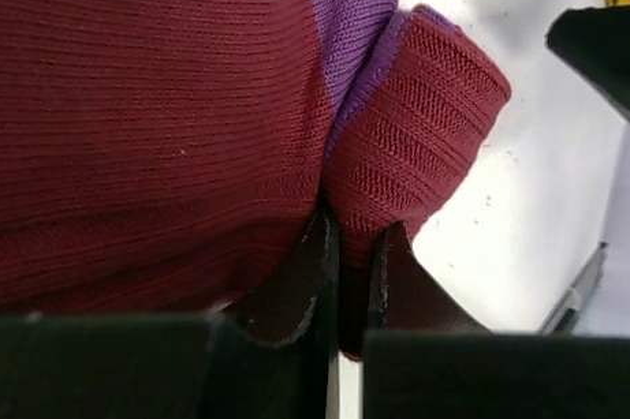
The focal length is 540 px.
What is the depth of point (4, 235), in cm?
8.5
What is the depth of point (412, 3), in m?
0.188
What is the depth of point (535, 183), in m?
0.381
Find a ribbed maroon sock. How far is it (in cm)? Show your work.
Pixel: (418, 113)
Edges: (328, 146), (437, 208)
Span in the image = √((437 − 328)² + (208 − 146)²) = 125 px
True span ≈ 3.3 cm
Distance from the camera = focal length × true span / span in the image = 540 × 3.3 / 125 = 14.3 cm
